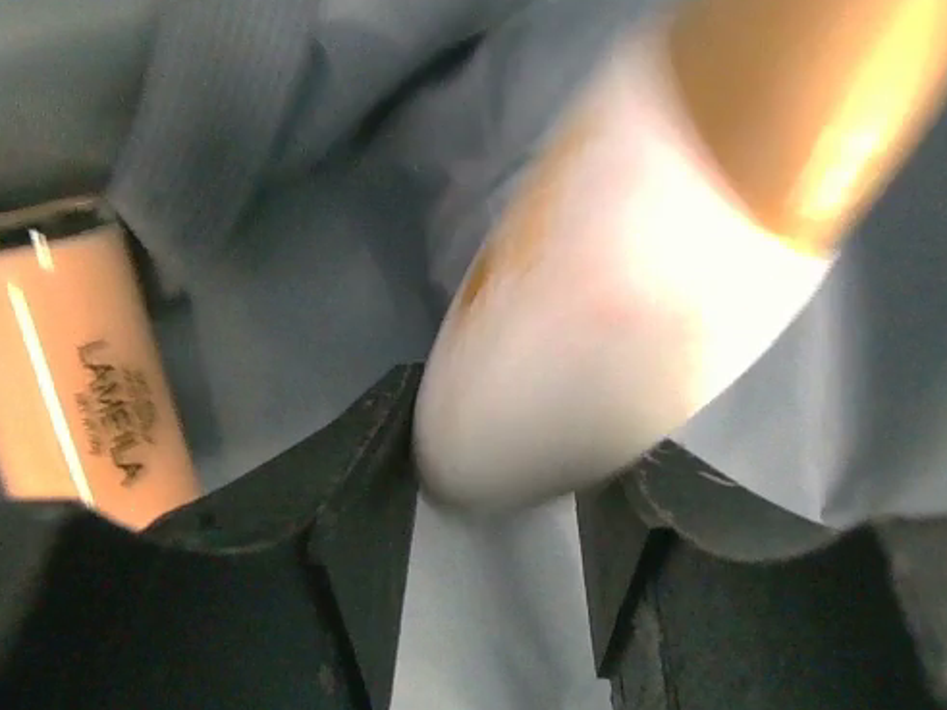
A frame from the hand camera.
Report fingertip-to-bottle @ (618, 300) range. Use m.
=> ~0.073 m.
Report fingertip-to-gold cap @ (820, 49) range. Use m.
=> ~0.097 m.
